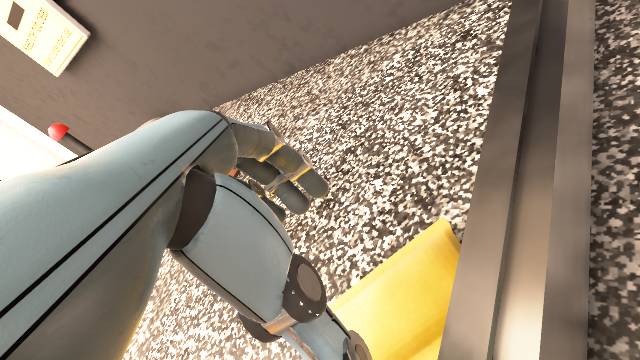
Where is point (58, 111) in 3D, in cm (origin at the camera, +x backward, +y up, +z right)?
(-149.2, 28.0, -106.8)

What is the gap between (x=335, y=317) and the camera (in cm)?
13.1

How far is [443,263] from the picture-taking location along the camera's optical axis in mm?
261

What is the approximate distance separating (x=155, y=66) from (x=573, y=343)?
40.60 inches

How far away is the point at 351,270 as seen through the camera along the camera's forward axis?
35.1 cm

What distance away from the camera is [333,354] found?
125 millimetres

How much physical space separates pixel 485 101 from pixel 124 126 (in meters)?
1.342

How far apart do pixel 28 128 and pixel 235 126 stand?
2.623 m

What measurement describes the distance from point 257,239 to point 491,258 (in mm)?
120

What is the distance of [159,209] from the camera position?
8.5cm

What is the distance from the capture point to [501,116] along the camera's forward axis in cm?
22.2

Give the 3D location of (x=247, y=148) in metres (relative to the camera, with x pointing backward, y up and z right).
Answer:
(-0.174, 0.015, -0.035)

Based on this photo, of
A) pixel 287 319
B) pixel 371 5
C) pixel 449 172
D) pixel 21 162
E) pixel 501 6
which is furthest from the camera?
pixel 21 162

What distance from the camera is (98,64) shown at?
1.063 m

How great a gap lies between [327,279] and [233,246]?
27.3 cm

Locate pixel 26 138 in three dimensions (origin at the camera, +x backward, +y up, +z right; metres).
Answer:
(-2.298, 0.261, -1.847)

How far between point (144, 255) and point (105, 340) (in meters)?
0.016

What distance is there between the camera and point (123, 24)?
2.843 feet

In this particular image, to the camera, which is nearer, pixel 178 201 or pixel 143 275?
pixel 143 275

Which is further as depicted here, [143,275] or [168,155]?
[168,155]

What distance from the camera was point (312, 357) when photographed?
4.82 inches

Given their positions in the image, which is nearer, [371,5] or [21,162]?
[371,5]

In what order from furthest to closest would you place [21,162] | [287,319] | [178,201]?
[21,162] → [287,319] → [178,201]
